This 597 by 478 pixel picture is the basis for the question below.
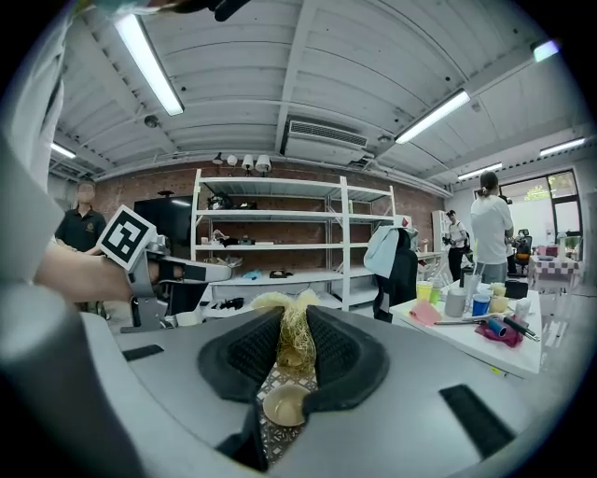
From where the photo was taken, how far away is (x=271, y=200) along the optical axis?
2.325 m

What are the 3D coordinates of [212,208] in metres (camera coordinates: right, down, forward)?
(-1.076, -0.364, 1.624)

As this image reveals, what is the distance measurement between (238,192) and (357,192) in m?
1.926

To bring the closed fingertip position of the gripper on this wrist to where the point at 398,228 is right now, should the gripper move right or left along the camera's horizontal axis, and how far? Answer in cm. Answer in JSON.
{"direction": "right", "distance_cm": 75.4}

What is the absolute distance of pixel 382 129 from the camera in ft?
5.169

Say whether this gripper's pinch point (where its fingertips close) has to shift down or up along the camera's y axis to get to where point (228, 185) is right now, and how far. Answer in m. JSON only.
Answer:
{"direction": "up", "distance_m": 0.760}

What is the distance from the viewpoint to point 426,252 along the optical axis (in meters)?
2.744

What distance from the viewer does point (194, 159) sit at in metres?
1.990

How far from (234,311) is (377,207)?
10.532 ft

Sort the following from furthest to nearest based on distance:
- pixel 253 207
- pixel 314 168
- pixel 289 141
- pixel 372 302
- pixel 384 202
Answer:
pixel 384 202, pixel 314 168, pixel 372 302, pixel 289 141, pixel 253 207

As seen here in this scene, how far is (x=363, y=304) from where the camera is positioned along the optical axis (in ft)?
6.929

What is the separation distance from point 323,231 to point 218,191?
1865mm

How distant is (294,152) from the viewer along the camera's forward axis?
2209mm

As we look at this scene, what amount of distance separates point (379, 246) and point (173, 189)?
3.173 meters

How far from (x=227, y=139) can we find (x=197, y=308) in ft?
8.976

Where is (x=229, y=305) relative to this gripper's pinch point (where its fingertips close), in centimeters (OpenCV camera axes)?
(-88.3, 86.2, 156.4)

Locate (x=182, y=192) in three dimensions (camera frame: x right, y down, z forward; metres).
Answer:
(-2.033, -0.791, 2.044)

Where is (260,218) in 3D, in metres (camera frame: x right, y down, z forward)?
(-0.548, -0.279, 2.099)

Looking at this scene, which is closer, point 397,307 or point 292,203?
point 397,307

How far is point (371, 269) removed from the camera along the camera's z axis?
0.991 meters

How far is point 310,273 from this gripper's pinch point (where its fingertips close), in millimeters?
2015

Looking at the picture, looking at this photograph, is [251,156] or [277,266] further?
[277,266]

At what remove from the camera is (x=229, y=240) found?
1622mm

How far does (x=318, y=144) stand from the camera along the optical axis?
196.1 cm

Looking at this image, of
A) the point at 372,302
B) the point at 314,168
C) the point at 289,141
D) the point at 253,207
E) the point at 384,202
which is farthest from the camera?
the point at 384,202

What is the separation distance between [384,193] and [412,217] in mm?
1860

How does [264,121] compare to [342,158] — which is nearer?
[264,121]
